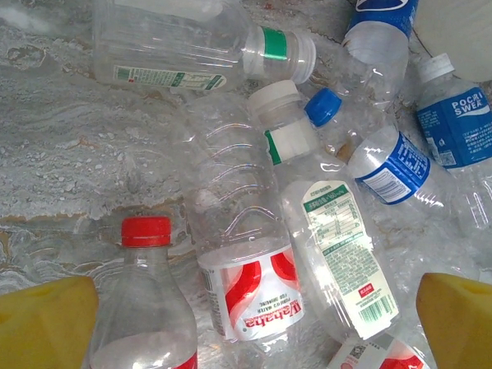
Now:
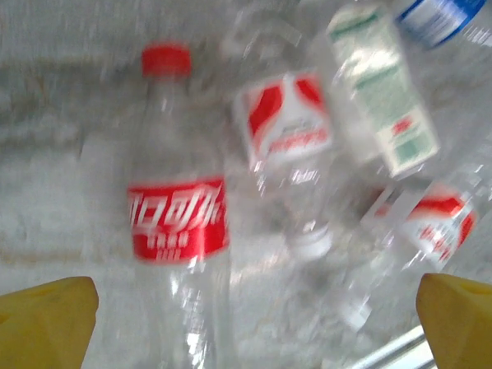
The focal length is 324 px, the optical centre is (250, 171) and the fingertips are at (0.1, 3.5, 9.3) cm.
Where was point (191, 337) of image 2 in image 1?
out of view
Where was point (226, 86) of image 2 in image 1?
[203, 248]
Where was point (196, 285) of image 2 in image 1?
out of view
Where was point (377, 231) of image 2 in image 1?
out of view
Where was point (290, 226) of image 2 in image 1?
out of view
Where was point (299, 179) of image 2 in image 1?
[272, 350]
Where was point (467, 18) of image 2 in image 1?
[416, 186]
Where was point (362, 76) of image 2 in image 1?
[331, 241]
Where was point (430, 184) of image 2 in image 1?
[392, 341]
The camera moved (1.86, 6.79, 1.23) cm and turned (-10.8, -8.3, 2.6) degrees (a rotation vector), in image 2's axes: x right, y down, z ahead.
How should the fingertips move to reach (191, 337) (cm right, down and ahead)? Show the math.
Same point in image 1: out of view, so can't triangulate
Depth by eye ≈ 20.4 cm
Right of the camera = (x − centre x) × depth ÷ focal length = (191 − 250) × 20.4 ÷ 324 = -3.7 cm
Down from the camera = (y − centre y) × depth ÷ focal length = (337 − 171) × 20.4 ÷ 324 = 10.5 cm
From the fingertips = (right, down, depth) − fingertips = (-3.7, 10.5, 20.4) − (0.1, 3.5, 9.3) = (-3.8, 7.0, 11.1) cm
Would the fingertips close on that exact spot? no
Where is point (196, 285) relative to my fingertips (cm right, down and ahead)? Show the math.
Same point in image 1: out of view, so can't triangulate
Depth by eye ≈ 19.7 cm
Right of the camera = (x − centre x) × depth ÷ focal length = (196 − 250) × 19.7 ÷ 324 = -3.3 cm
Down from the camera = (y − centre y) × depth ÷ focal length = (285 − 171) × 19.7 ÷ 324 = 6.9 cm
From the fingertips = (right, down, depth) − fingertips = (-3.3, 6.9, 19.7) − (0.1, 3.5, 9.3) = (-3.4, 3.4, 10.4) cm
Would the fingertips close on that exact spot? no
